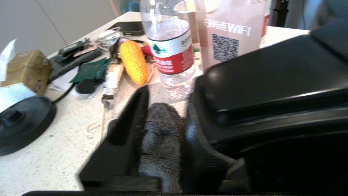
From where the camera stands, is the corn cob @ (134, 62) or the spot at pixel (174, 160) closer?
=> the spot at pixel (174, 160)
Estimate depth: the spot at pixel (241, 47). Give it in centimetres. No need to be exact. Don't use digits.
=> twenty-three centimetres
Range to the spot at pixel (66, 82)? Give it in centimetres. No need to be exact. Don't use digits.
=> forty-three centimetres
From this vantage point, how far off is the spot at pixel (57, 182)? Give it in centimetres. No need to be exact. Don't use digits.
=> twenty-five centimetres
